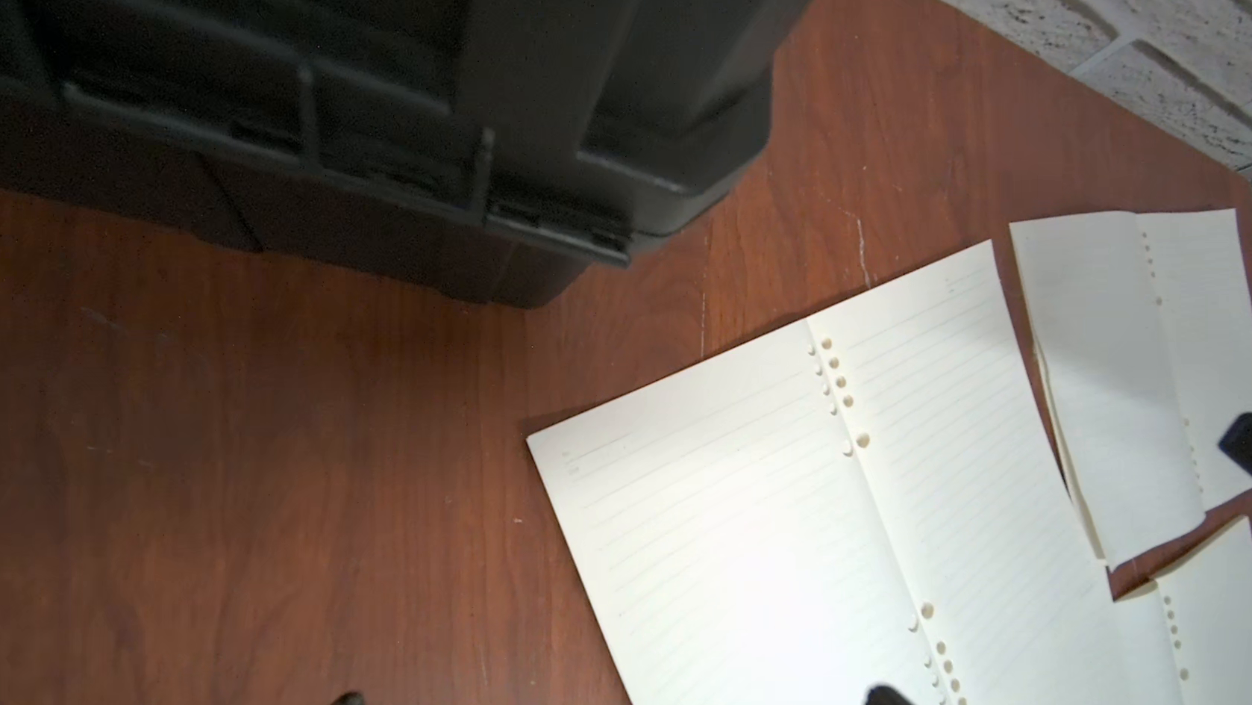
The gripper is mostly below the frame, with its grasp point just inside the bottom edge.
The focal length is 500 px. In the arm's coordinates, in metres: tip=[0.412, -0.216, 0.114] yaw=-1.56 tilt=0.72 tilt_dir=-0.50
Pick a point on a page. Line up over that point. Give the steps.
Page: at (1091, 297)
Where the gripper would land: (519, 598)
Error right in the image: about 0.386 m
Error up in the image: about 0.158 m
Image right, in the arm's axes = (cos(yaw), sin(yaw)) = (cos(-1.56), sin(-1.56)) = (0.011, -1.000)
Image up, in the arm's axes = (-sin(yaw), cos(yaw)) = (1.000, 0.011)
Move = error right * image right + error up * image up = 0.386 * (0.011, -1.000) + 0.158 * (1.000, 0.011) = (0.162, -0.384) m
New position = tip + move = (0.412, -0.216) + (0.162, -0.384) = (0.574, -0.600) m
Length of the move = sqrt(0.162^2 + (-0.384)^2) = 0.417 m
Lined up already (within 0.02 m)? 0.417 >= 0.02, so no
